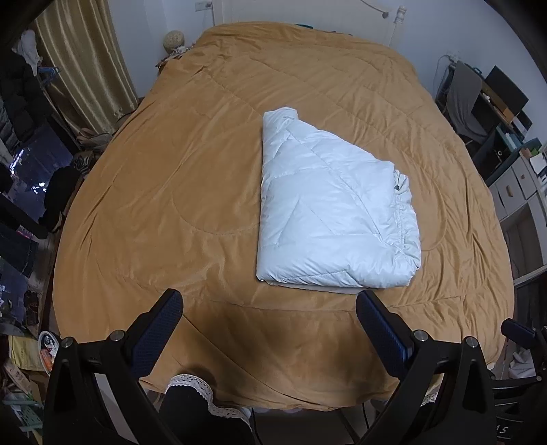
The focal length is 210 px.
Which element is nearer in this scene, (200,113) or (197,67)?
(200,113)

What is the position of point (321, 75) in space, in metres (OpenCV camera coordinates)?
(0.247, -0.718, 0.779)

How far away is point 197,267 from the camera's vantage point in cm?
39.4

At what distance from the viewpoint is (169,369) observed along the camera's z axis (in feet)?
0.969

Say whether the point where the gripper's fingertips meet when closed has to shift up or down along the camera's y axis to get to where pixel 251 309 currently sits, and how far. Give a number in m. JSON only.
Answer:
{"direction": "down", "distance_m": 0.110}

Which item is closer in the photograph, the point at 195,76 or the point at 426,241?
the point at 426,241

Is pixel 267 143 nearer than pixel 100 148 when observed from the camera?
Yes

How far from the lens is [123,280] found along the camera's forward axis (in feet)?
1.215

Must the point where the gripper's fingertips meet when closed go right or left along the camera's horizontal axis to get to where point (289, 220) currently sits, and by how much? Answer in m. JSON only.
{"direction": "right", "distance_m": 0.035}

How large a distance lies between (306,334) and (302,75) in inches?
38.49

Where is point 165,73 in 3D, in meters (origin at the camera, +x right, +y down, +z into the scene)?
(-0.495, -0.750, 0.725)

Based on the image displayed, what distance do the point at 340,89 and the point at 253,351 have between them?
961 mm

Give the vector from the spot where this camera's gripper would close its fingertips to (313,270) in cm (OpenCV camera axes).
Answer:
(6.9, 2.8, 18.4)

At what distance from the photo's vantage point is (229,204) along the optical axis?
0.459 metres

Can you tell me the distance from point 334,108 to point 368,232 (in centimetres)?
55.2

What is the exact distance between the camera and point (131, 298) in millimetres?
355

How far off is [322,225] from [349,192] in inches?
3.30

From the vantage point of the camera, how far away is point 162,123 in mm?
573

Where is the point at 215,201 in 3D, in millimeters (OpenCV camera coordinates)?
(-117, -62, 462)

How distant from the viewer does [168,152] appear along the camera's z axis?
20.61 inches

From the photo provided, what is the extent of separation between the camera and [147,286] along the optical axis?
0.370 m

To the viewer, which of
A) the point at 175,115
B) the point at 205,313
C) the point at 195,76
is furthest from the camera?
the point at 195,76

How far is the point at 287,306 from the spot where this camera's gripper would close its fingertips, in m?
0.263

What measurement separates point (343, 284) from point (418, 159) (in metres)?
0.554

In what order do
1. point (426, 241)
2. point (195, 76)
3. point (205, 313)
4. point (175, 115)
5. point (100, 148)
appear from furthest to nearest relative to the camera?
point (100, 148) > point (195, 76) > point (175, 115) > point (426, 241) > point (205, 313)

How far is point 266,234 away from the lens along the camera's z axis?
362mm

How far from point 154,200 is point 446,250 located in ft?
2.534
